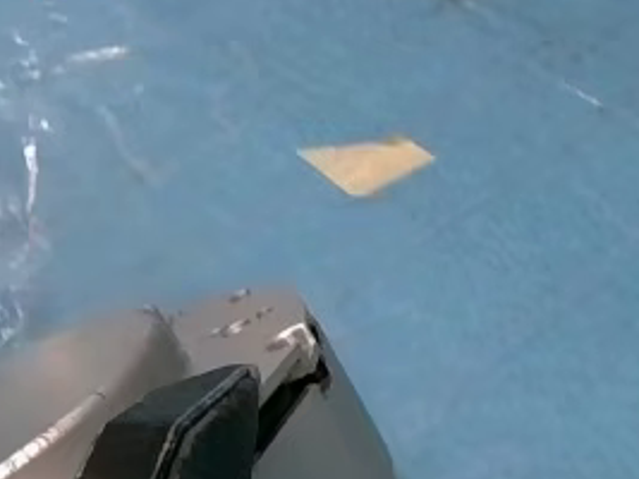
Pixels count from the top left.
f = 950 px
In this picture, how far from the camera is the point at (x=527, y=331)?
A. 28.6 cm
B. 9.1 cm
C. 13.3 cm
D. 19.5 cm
D.

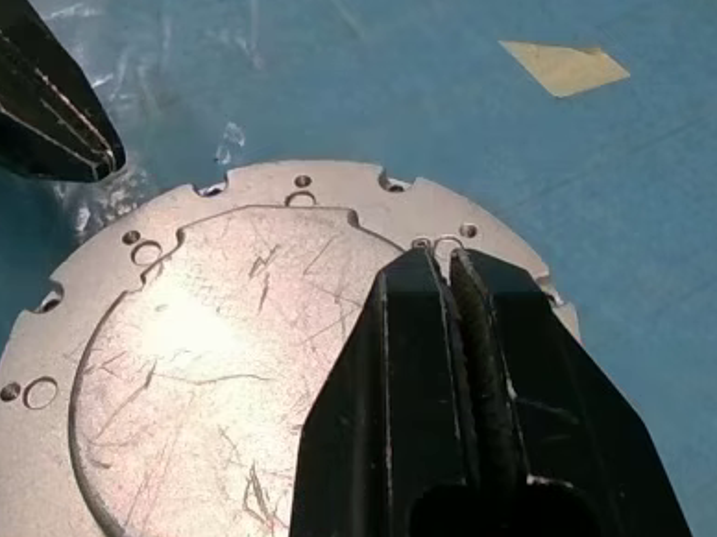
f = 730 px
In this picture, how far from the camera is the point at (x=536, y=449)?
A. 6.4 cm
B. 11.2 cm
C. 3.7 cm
A.

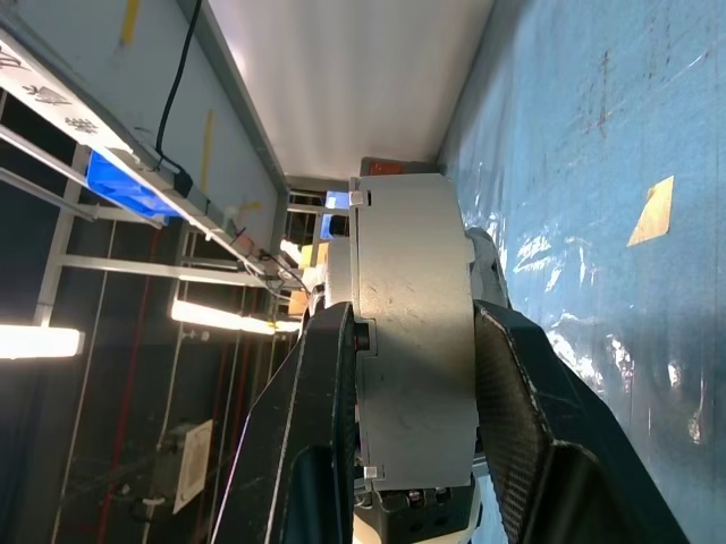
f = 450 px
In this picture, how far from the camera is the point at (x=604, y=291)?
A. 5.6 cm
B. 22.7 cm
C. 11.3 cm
B.

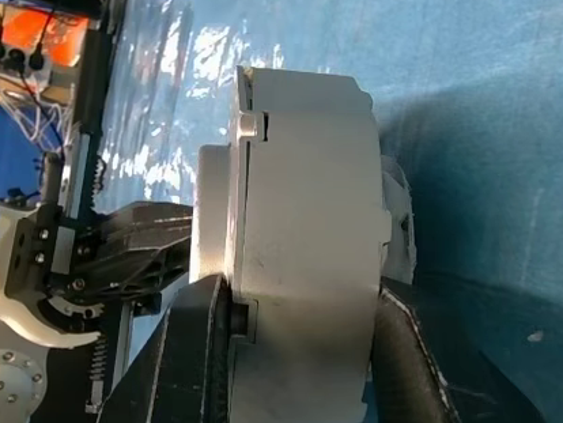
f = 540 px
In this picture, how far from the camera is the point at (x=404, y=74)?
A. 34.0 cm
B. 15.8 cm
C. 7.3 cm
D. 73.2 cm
B.

